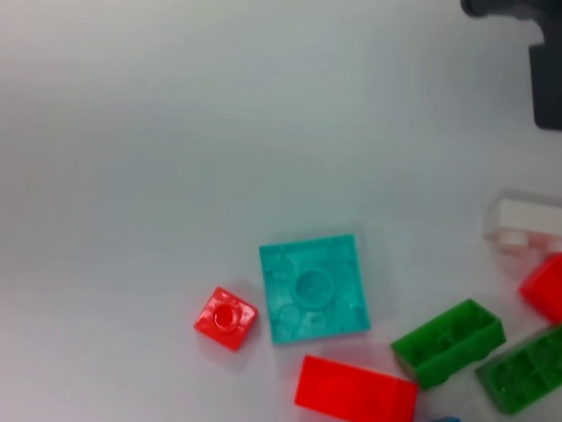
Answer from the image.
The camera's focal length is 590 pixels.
depth from camera for the spot at column 128, row 115
(in millimetres) Return JSON.
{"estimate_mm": 208}
Answer this for the image: the spot at column 366, row 419 closer to the camera than the spot at column 17, row 16? Return JSON.
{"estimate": true}
Depth estimate for the spot at column 248, row 339, please. (in millimetres) Return JSON.
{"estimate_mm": 190}
Tell me if the spot at column 448, row 3 is farther away than the spot at column 521, row 354. Return JSON.
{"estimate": true}
What is the distance between the camera and the spot at column 497, row 91, in millimetres? Return JSON.
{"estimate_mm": 216}
